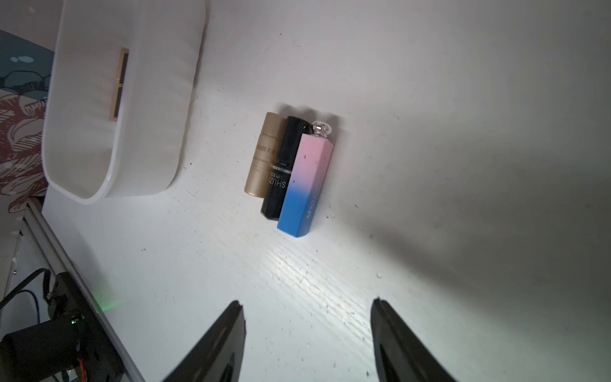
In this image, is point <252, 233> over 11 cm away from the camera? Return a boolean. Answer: true
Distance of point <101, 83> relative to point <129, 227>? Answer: 17.4 cm
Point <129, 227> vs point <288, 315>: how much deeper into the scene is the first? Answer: 10.1 cm
